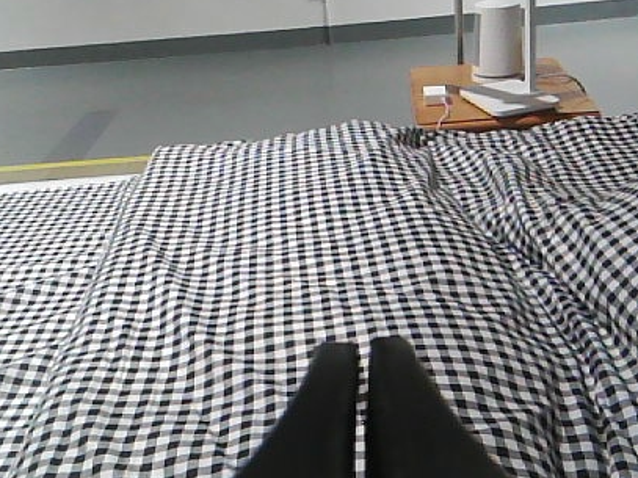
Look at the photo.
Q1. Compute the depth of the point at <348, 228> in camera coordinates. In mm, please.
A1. about 1041 millimeters

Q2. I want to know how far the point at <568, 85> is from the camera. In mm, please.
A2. about 1808 millimeters

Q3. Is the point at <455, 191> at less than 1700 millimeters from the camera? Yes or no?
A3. yes

